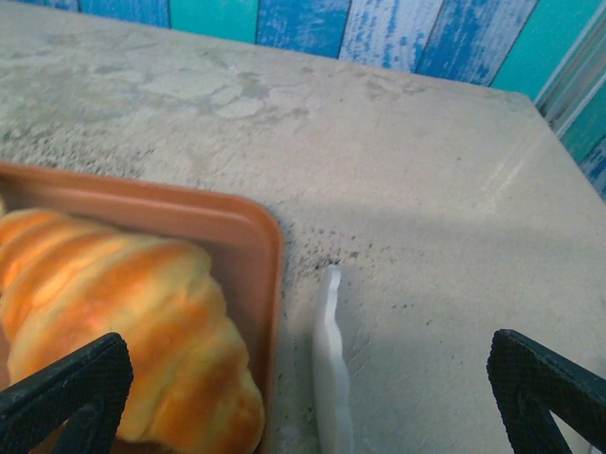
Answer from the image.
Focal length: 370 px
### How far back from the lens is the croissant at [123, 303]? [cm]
13 centimetres

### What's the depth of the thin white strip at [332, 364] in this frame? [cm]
15 centimetres

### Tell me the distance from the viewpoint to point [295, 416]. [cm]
16 centimetres

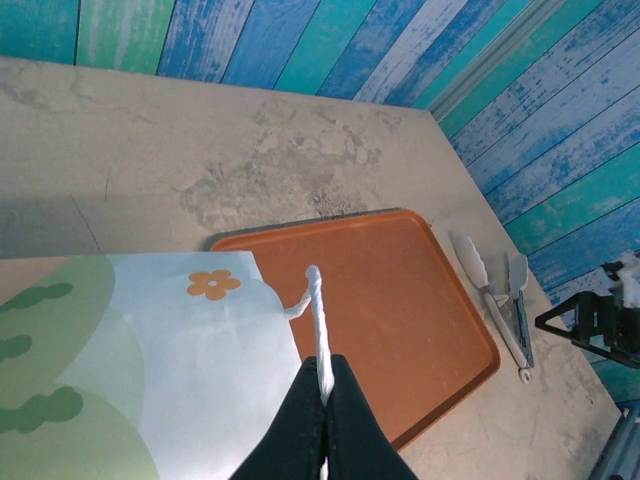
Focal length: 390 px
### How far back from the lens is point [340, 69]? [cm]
67 centimetres

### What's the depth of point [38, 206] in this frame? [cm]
34 centimetres

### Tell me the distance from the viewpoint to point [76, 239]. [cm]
34 centimetres

